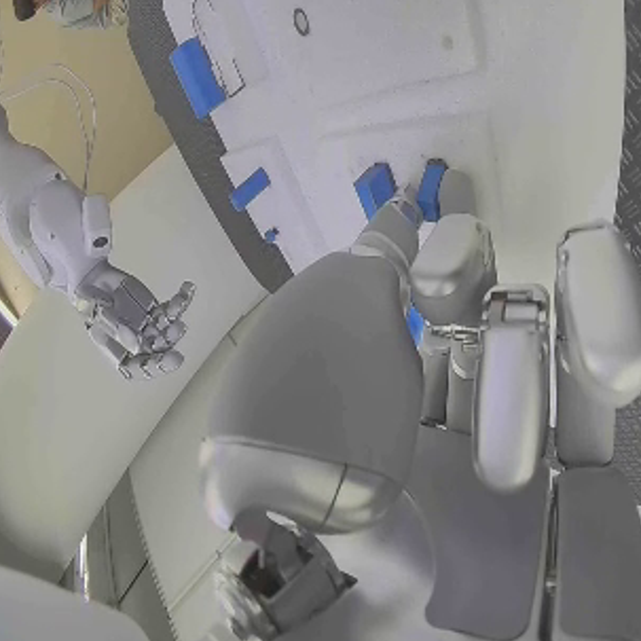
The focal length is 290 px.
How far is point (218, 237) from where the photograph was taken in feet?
4.272

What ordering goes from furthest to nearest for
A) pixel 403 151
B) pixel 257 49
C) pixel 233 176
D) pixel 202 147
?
pixel 202 147
pixel 233 176
pixel 257 49
pixel 403 151

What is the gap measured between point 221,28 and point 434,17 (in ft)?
0.507

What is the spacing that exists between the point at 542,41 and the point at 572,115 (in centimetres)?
2.4

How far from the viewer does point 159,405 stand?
4.101 ft

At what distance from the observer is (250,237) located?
21.85 inches

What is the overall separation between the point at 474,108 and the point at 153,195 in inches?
59.30

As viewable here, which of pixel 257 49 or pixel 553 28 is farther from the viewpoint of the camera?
pixel 257 49

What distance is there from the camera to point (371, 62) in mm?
106

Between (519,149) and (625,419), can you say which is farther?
(625,419)

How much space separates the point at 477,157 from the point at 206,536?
1383 millimetres

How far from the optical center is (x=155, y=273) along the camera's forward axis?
4.059 ft

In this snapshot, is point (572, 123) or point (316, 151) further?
point (316, 151)

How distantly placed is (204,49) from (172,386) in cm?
128.3

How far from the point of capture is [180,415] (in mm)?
1536

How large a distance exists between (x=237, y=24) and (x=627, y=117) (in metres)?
0.219

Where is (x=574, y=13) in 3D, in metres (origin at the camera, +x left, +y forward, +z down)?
(-0.072, 0.041, -0.073)

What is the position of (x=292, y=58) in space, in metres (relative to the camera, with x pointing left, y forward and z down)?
(0.023, 0.143, -0.122)

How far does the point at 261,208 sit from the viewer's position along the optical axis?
318 millimetres

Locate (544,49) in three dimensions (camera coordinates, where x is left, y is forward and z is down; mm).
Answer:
(-69, 55, -69)

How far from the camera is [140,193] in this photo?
1.234m

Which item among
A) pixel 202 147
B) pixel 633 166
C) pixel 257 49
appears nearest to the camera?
pixel 633 166

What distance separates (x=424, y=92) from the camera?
0.098 m
